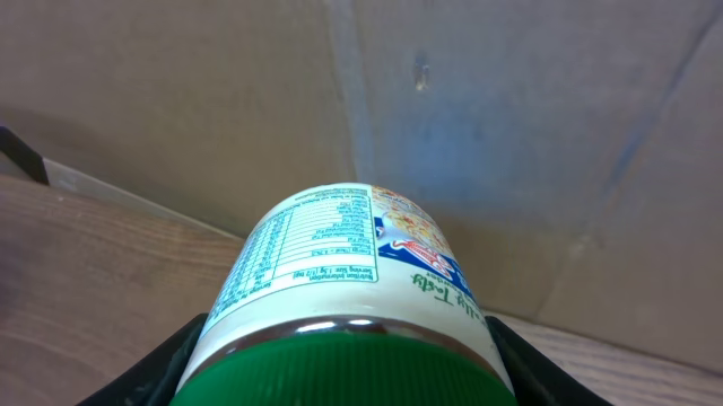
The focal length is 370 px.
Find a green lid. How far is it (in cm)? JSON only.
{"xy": [322, 368], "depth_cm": 5.7}
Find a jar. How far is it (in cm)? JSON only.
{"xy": [345, 326], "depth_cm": 6.3}
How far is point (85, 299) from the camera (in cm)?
39.8
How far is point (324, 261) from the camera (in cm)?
7.6
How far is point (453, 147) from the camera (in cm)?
20.8
